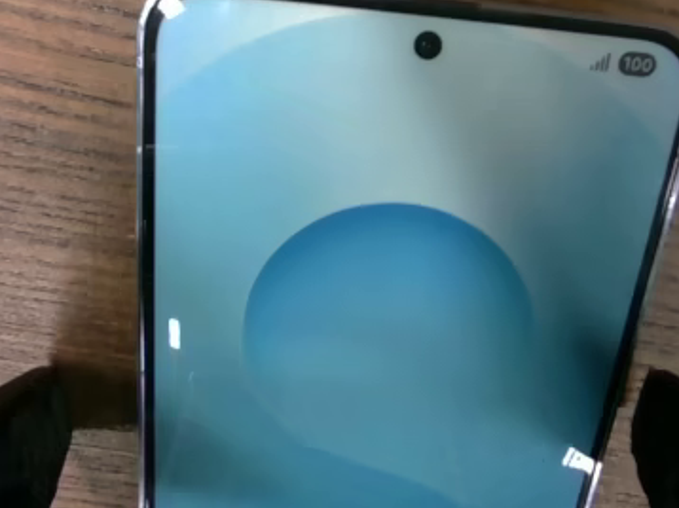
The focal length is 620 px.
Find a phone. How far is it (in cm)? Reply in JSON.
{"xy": [412, 152], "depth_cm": 8.7}
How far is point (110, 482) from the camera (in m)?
0.105
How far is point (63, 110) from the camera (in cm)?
8.6
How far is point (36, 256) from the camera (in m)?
0.092
